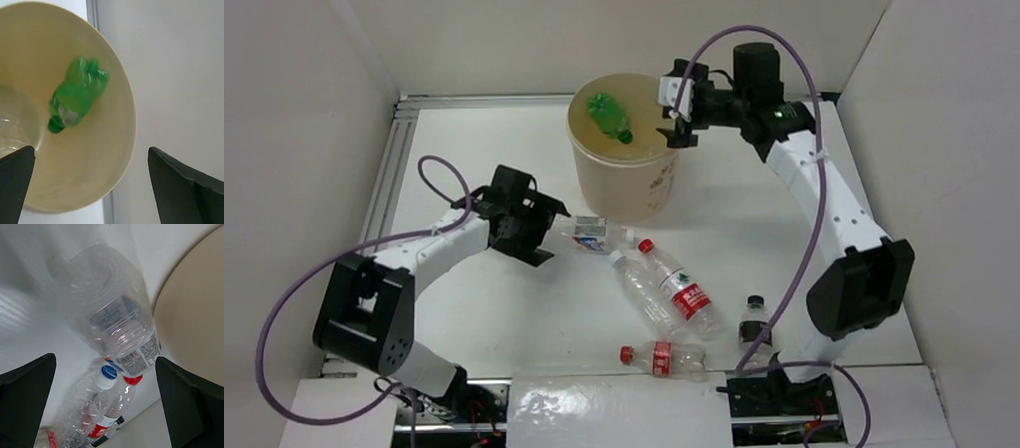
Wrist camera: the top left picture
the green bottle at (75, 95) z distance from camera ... 12.5 inches
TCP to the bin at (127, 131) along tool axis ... 4.6 inches
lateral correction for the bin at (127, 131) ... Right
